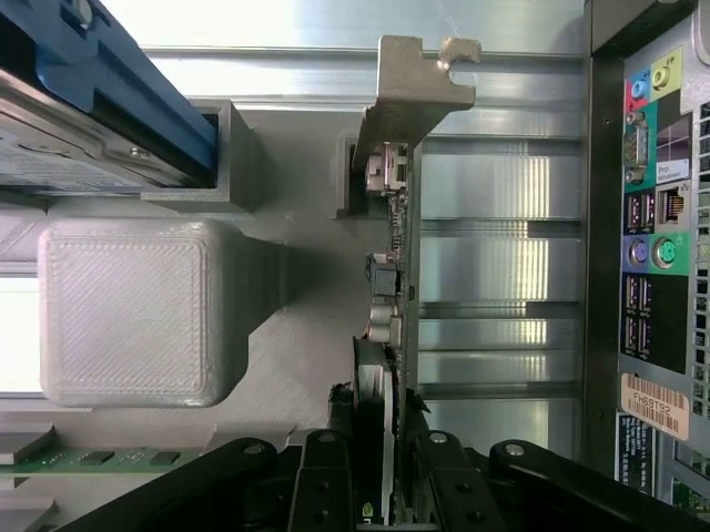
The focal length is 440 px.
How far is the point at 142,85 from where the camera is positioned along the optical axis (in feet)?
0.339

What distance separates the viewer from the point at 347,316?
0.205 metres

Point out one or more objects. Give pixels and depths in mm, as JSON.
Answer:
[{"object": "gpu", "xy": [389, 276], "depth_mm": 138}, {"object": "grey block", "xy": [133, 311], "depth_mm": 62}]

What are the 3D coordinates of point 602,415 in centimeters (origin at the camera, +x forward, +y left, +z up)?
(20.0, -11.5, -6.7)

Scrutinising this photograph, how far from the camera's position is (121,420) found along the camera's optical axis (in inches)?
7.92

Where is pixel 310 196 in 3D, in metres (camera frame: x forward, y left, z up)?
(0.202, 0.020, 0.034)

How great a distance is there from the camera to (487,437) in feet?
0.707

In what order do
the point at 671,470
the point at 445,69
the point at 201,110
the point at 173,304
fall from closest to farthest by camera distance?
1. the point at 173,304
2. the point at 445,69
3. the point at 201,110
4. the point at 671,470

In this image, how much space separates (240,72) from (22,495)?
222mm

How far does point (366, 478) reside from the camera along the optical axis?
127mm

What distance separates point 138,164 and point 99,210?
85mm

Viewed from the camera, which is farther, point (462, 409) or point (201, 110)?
point (462, 409)

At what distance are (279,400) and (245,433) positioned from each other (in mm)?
22

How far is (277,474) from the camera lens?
9.7 centimetres

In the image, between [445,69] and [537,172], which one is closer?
[445,69]

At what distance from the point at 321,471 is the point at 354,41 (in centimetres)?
19.1

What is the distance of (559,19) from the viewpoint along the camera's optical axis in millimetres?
208

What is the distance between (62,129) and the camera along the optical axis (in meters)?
0.093
